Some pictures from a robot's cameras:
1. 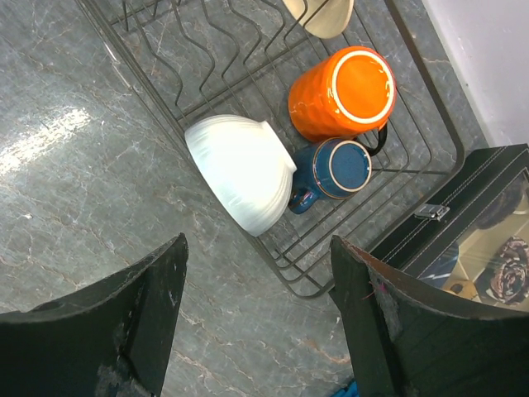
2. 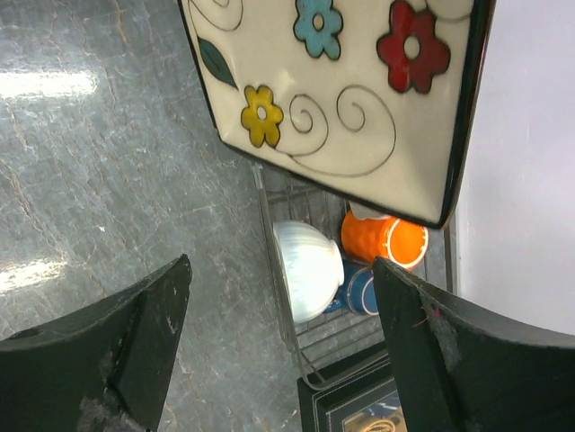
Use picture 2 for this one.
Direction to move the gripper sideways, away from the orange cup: left.
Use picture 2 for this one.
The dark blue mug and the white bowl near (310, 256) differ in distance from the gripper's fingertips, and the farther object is the dark blue mug.
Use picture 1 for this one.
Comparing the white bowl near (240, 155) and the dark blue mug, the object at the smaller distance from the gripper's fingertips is the white bowl.
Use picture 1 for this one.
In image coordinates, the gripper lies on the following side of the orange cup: left.
